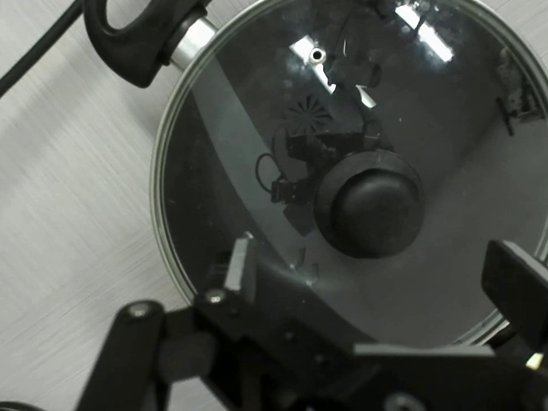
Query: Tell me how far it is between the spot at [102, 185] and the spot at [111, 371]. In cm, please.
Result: ~30.9 cm
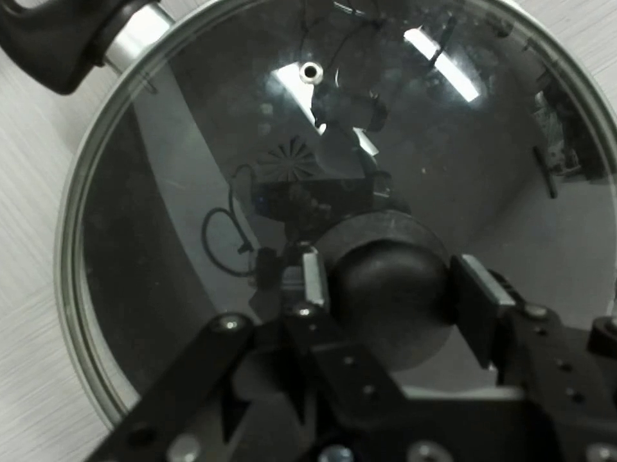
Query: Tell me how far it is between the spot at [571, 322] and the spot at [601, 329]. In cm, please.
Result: ~11.3 cm
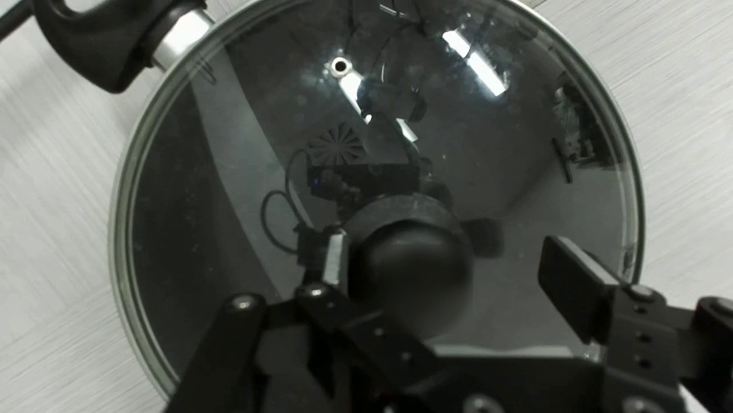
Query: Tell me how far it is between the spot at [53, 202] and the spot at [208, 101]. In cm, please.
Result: ~18.7 cm
